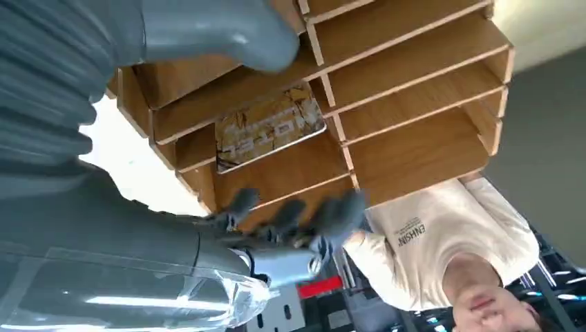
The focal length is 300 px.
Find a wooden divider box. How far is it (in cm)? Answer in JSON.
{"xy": [414, 76], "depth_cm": 16.4}
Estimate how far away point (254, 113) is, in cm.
15.1
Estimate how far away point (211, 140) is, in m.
0.180
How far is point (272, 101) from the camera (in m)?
0.152
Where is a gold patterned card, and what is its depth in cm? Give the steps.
Pixel: (268, 129)
Opposite edges: (216, 147), (318, 104)
Apparent size = sqrt((318 - 216)**2 + (147 - 104)**2) = 111 px
Actual size ~ 5.4 cm
Depth = focal length * actual size / apparent size = 300 * 5.4 / 111 = 14.6 cm
